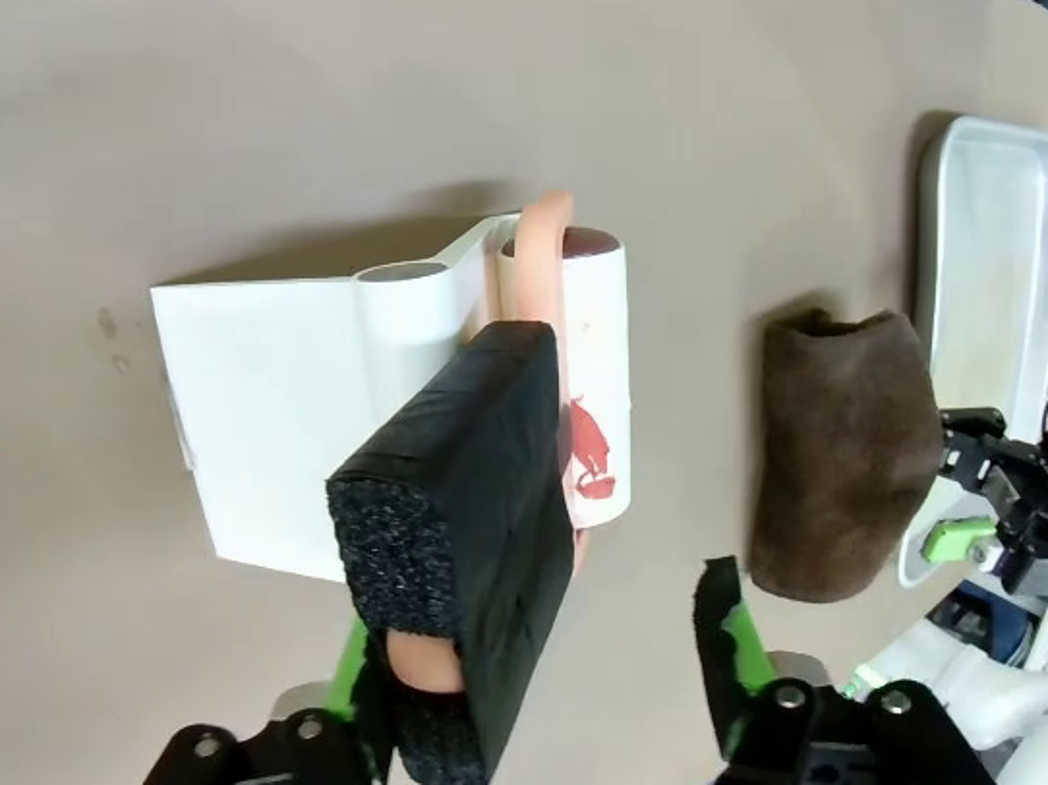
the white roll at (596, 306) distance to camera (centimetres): 23
